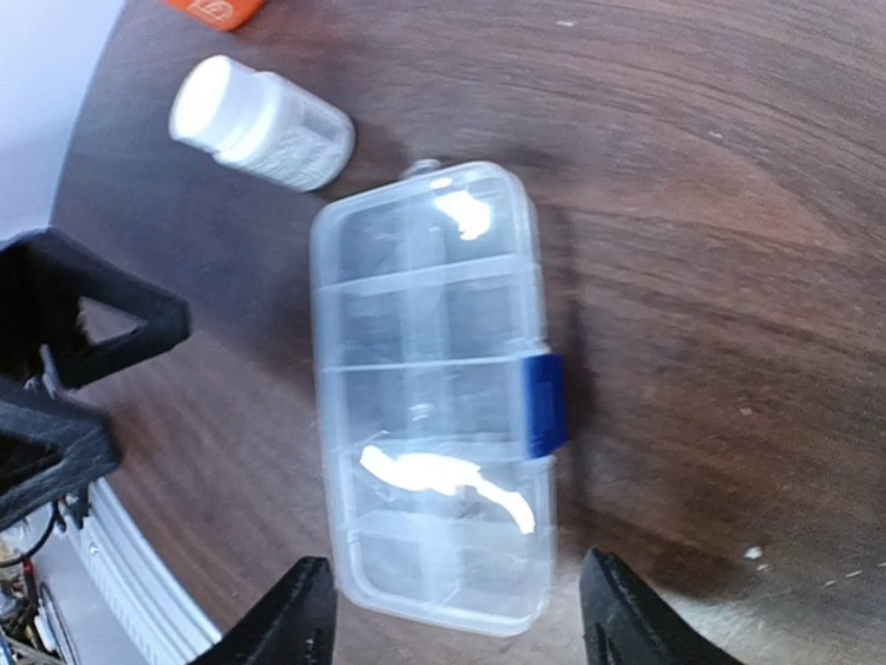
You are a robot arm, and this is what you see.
Input: For a straight-on approach to the blue latch, what lateral and vertical repositioning does the gripper need first? Answer in a sentence.
Output: Correction is 2.1 centimeters right and 3.3 centimeters up.
Input: what in-plane offset gets the end effector aligned with the small white bottle in the wrist cam view
Tell me briefly.
Output: About 6.0 centimeters left and 9.3 centimeters up.
Input: How far past the fingertips, in the pointing direction, is the small white bottle? Tell me briefly.
Output: About 8.2 centimeters.
Input: Forward gap along the tool axis between gripper tips and the blue latch? Answer in a sentence.
Output: It's 3.6 centimeters.
